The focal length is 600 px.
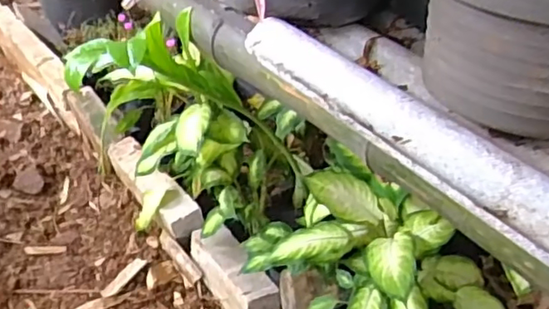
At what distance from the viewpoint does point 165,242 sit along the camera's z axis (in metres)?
1.315

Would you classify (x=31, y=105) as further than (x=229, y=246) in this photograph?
Yes

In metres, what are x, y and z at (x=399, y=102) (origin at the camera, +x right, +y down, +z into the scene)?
(0.101, -0.042, 0.488)

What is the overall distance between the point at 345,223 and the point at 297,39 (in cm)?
41.8

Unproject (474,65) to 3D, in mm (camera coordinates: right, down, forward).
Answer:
(148, -66, 443)

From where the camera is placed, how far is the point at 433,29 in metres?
0.480

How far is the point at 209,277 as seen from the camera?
1220 mm

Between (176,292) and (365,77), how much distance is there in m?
0.839

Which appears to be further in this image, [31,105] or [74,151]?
[31,105]

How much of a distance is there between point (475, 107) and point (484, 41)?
5.5cm

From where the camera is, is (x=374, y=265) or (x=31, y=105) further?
(x=31, y=105)

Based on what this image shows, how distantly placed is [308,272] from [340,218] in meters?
0.194

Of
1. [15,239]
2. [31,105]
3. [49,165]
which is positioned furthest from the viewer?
[31,105]

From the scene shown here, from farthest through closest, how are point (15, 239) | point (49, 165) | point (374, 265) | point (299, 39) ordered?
point (49, 165), point (15, 239), point (374, 265), point (299, 39)

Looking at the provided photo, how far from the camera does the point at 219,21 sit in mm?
799

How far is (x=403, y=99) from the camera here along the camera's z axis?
0.489 m

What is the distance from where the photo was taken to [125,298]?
124.0 cm

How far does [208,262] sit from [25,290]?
0.415m

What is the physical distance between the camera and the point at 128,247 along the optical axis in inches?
53.22

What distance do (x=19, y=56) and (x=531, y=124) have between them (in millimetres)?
1738

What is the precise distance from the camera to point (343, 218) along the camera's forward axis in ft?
2.990

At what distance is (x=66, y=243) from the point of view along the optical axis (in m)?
1.388

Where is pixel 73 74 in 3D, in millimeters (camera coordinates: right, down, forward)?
(-259, -103, 765)
